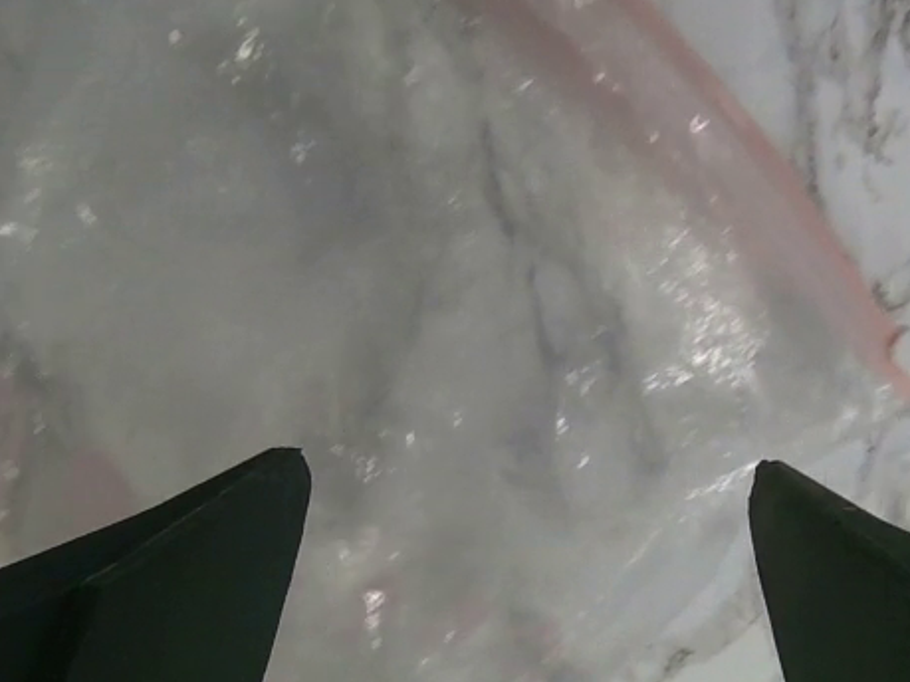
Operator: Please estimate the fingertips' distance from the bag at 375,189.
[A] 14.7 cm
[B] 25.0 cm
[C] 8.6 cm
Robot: C
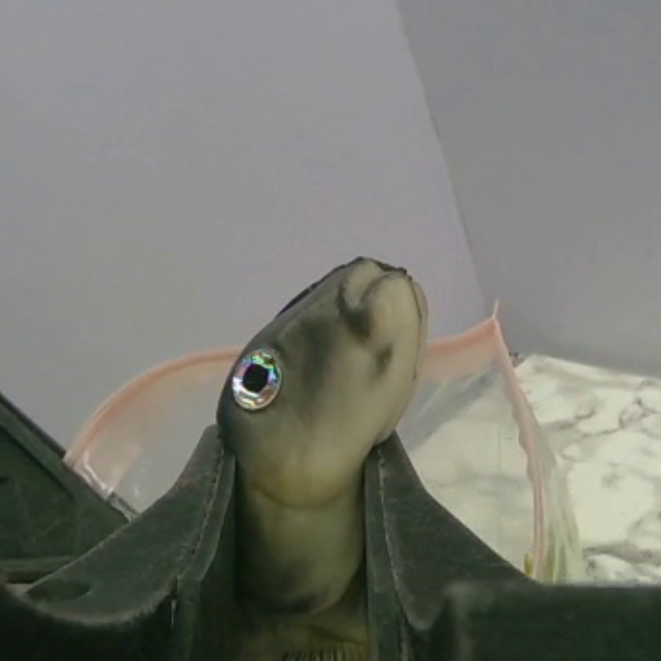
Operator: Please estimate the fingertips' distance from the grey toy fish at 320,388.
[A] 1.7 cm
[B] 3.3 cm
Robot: B
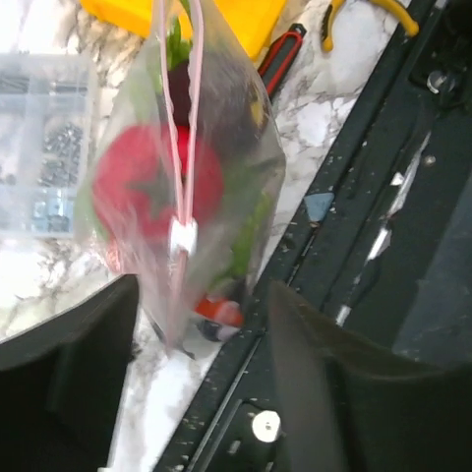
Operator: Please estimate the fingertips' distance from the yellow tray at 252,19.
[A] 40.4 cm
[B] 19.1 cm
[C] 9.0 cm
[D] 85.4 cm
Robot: A
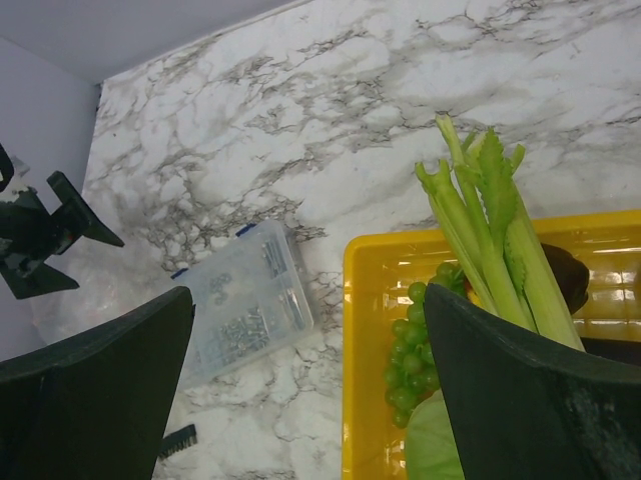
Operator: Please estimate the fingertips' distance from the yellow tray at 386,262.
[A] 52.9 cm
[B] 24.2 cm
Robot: B
